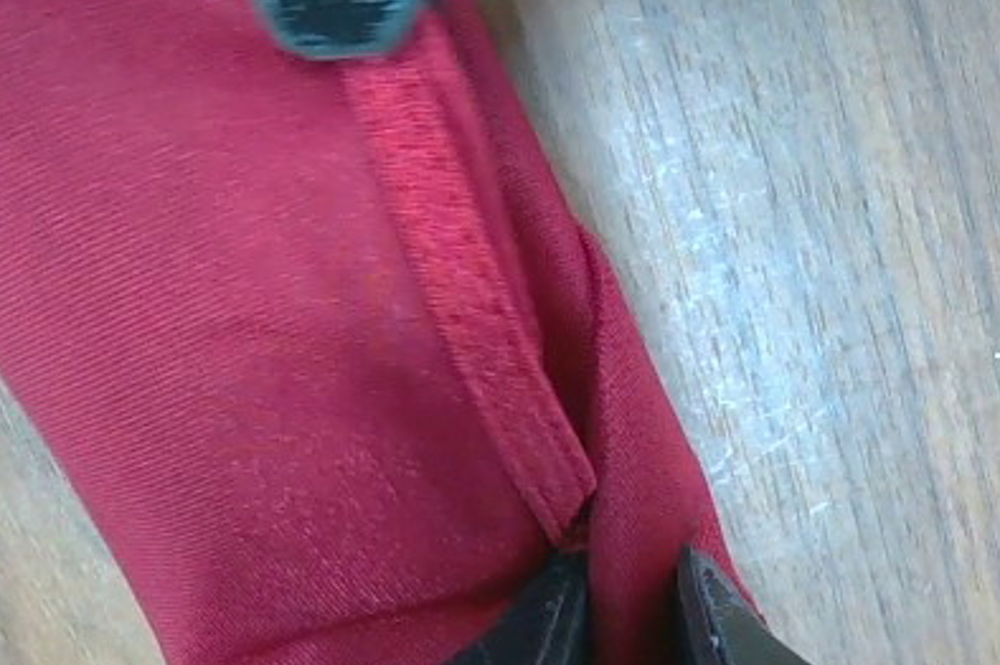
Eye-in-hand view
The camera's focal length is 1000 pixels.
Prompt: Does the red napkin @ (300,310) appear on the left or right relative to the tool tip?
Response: Left

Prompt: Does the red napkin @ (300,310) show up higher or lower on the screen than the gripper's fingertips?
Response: Higher

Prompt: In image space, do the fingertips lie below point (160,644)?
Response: No

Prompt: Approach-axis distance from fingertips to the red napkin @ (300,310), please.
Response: 1.2 cm

